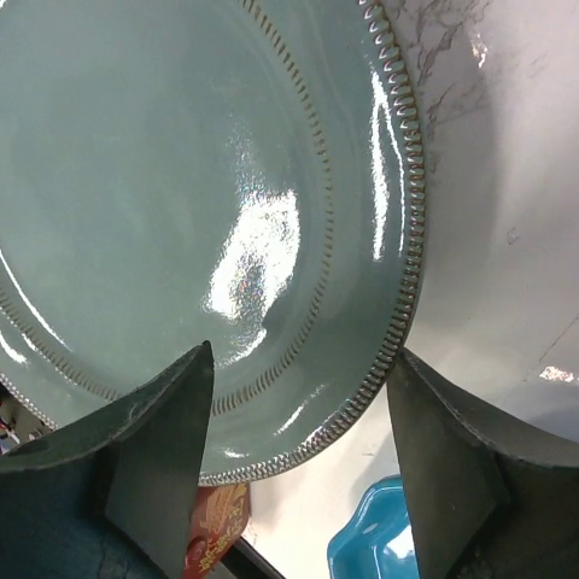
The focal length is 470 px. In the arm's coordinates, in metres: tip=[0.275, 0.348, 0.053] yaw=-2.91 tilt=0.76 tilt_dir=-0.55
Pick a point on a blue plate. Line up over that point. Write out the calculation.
Blue plate: pixel (372, 548)
Spot straight below the gripper: (327, 335)
Offset right in the picture ≈ 0.017 m
Offset up in the picture ≈ -0.098 m
Picture right, in the arm's axes = (cos(yaw), sin(yaw)) = (cos(-2.91), sin(-2.91)) = (-0.973, -0.230)
Picture up, in the arm's axes = (-sin(yaw), cos(yaw)) = (0.230, -0.973)
Move = offset right × picture right + offset up × picture up = 0.017 × (-0.973, -0.230) + (-0.098) × (0.230, -0.973) = (-0.039, 0.091) m
New position = tip + move = (0.275, 0.348) + (-0.039, 0.091) = (0.236, 0.439) m
Length of the move = √((-0.039)² + 0.091²) = 0.099 m
Lined up to begin with (within 0.02 m)? 0.099 ≥ 0.02, so no
